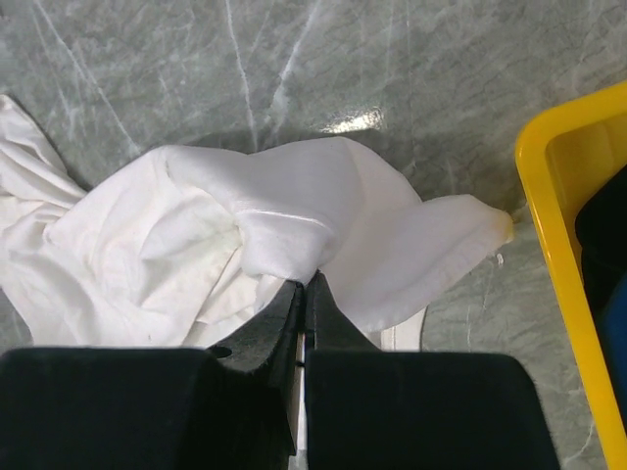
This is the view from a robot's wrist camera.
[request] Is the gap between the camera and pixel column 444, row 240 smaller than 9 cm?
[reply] Nope
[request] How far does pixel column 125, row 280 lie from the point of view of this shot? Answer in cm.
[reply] 35.6 cm
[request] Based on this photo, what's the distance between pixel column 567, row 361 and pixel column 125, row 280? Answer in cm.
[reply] 36.3 cm
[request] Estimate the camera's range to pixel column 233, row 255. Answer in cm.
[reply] 31.1 cm
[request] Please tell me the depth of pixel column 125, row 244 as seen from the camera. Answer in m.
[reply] 0.338 m
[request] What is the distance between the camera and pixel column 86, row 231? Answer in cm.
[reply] 36.0 cm
